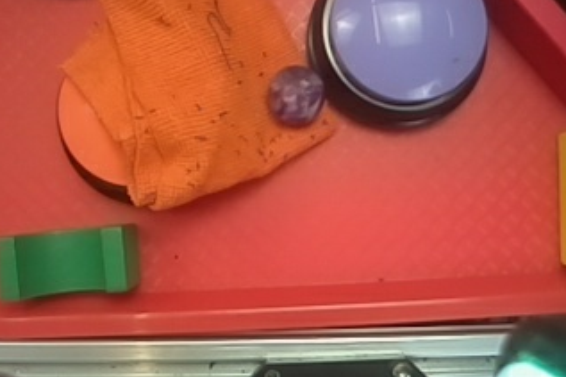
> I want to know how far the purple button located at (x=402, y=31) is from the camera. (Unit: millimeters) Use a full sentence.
The distance from the camera to the purple button located at (x=402, y=31) is 257 mm.
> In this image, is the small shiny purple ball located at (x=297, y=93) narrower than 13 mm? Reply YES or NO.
NO.
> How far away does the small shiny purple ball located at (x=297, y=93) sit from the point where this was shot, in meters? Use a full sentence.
In this image, the depth of the small shiny purple ball located at (x=297, y=93) is roughly 0.26 m.
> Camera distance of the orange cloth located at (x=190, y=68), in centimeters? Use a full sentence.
The orange cloth located at (x=190, y=68) appears at a camera distance of 24 cm.
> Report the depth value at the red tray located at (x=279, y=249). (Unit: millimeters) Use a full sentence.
The camera sees the red tray located at (x=279, y=249) at a depth of 286 mm.
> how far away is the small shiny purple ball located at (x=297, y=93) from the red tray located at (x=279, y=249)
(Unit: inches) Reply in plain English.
Straight-line distance, the red tray located at (x=279, y=249) to the small shiny purple ball located at (x=297, y=93): 3 in.
